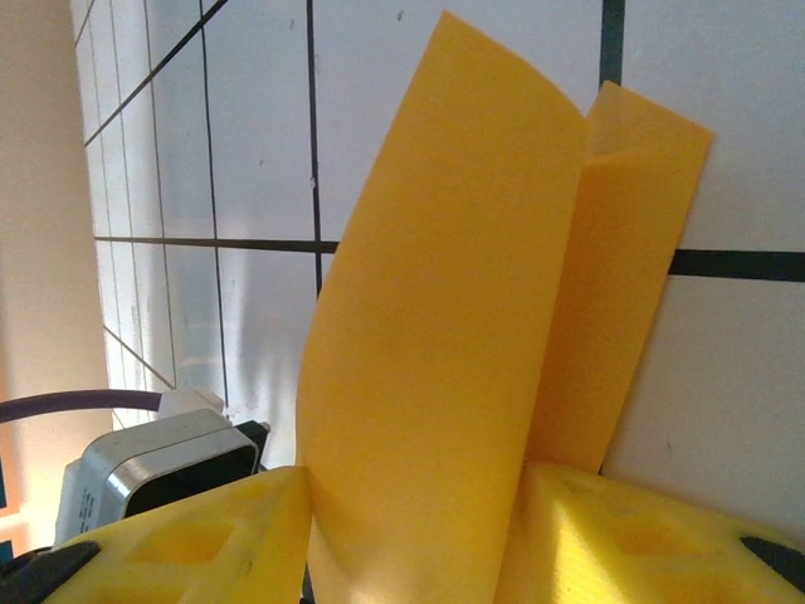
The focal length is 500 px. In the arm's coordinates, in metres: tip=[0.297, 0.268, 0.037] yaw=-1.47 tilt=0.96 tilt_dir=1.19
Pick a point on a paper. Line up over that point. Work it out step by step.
Paper: at (440, 378)
Going straight down, the gripper lands at: (413, 490)
Gap right in the picture ≈ 0.010 m
Gap up in the picture ≈ 0.023 m
Picture right, in the arm's axes = (cos(yaw), sin(yaw)) = (cos(-1.47), sin(-1.47)) = (0.101, -0.995)
Picture up, in the arm's axes = (-sin(yaw), cos(yaw)) = (0.995, 0.101)
Move = gap right · picture right + gap up · picture up = 0.010 · (0.101, -0.995) + 0.023 · (0.995, 0.101) = (0.024, -0.008) m
Goal = tip + move = (0.297, 0.268) + (0.024, -0.008) = (0.321, 0.260) m
Distance to move = √(0.024² + (-0.008)²) = 0.025 m
Already lined up (within 0.02 m)? 0.025 ≥ 0.02, so no
